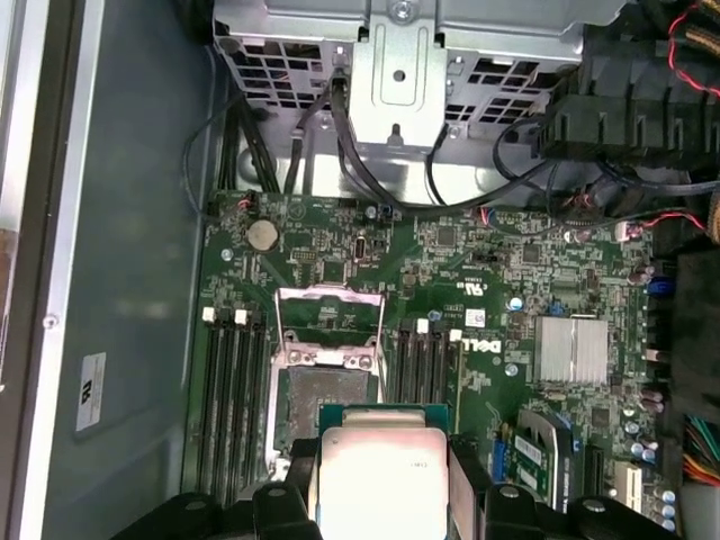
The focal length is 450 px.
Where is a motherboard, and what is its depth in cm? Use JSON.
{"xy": [396, 287], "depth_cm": 29.9}
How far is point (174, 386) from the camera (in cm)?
27.3
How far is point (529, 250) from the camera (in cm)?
30.2
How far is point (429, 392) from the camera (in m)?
0.289
